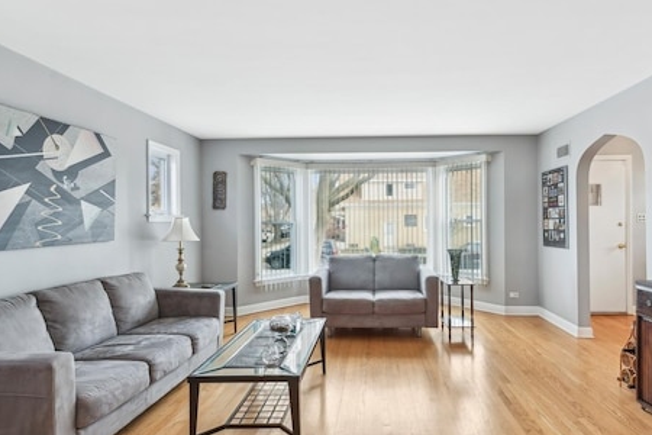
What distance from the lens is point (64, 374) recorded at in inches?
84.0

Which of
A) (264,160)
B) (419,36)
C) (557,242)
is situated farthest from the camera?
(264,160)

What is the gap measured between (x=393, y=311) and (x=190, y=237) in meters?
2.30

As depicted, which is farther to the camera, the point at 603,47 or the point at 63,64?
the point at 63,64

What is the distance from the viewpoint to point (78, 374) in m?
2.50

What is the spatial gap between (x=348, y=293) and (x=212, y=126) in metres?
2.51

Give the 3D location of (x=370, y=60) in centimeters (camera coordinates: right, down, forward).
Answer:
(32, -109, 292)

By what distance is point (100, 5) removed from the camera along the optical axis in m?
2.31

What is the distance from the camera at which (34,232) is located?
3.08 m

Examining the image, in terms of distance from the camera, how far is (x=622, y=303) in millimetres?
5152

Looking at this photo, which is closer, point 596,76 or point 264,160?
point 596,76

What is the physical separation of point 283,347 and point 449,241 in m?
3.74

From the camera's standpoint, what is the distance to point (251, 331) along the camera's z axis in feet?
10.3

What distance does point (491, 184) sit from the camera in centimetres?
548

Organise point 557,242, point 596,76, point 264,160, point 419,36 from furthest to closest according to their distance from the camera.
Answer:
1. point 264,160
2. point 557,242
3. point 596,76
4. point 419,36

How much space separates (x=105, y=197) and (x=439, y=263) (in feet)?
13.8

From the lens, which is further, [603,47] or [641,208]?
[641,208]

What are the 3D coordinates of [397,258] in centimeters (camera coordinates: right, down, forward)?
(90, 52, 511)

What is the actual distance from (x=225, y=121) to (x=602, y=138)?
3.90 metres

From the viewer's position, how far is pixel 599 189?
5.18 meters

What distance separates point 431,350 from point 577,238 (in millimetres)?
1979

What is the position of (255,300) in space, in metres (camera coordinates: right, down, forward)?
(-0.95, 1.16, 5.88)

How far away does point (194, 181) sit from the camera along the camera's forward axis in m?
5.66
